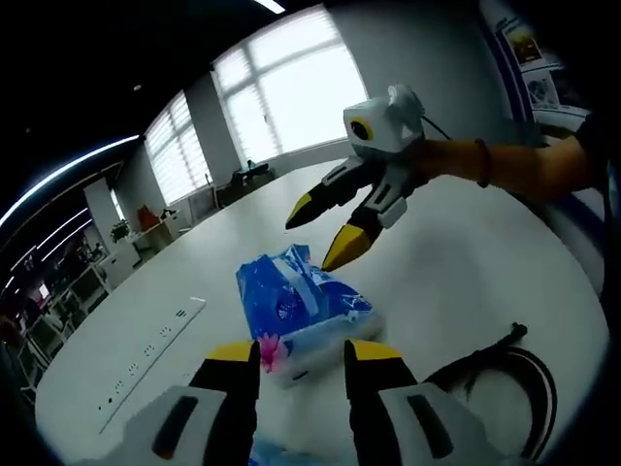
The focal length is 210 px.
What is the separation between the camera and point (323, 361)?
14.6cm

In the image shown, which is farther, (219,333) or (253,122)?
(253,122)

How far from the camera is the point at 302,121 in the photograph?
1879 mm

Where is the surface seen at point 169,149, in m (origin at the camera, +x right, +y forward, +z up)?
(-2.419, 2.729, 1.665)

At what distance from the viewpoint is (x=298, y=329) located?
13.5cm

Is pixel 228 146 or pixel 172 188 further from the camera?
pixel 172 188

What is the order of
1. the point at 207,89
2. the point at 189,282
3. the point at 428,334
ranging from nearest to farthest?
the point at 428,334
the point at 189,282
the point at 207,89

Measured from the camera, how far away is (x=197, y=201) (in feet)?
6.87

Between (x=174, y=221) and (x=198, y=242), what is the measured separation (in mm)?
2498

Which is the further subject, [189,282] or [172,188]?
[172,188]

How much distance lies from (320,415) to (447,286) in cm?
17.3

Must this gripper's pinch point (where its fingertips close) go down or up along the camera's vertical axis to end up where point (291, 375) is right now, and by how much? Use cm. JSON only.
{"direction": "down", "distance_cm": 5.3}

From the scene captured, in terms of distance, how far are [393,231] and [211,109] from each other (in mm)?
2867

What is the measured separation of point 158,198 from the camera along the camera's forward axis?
3.31 metres

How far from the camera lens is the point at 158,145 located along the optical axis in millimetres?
2777

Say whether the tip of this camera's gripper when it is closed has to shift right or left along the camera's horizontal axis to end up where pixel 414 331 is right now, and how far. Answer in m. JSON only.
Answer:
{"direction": "right", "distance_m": 0.098}

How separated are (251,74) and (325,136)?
1.24 metres

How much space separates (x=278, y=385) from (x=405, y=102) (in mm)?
272

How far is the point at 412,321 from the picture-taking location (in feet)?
0.52

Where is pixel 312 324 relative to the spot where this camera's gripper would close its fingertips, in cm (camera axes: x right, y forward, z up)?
(0.7, 1.0, -0.6)

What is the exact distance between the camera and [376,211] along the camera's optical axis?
0.17 m

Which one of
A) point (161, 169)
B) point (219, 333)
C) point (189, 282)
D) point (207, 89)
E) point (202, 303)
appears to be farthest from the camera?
point (161, 169)

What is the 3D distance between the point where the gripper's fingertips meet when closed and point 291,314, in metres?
0.02

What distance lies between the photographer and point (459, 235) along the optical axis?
0.780 feet

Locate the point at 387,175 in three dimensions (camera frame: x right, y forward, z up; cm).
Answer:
(8.0, 18.2, 6.8)

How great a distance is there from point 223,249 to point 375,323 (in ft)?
1.33

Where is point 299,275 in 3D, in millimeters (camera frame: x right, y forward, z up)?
(-6, 164, -25)
